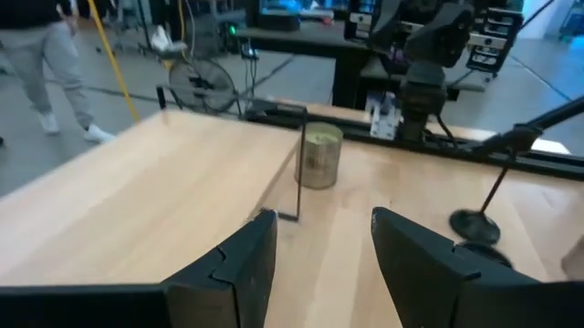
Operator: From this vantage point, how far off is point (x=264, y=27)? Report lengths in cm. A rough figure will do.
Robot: ~103cm
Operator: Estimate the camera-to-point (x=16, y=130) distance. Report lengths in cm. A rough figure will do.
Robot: ~228cm
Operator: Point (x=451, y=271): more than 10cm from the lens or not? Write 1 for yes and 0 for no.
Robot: 0
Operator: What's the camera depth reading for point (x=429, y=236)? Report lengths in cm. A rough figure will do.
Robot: ~8cm
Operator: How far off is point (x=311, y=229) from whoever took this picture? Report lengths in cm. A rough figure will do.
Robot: ~44cm
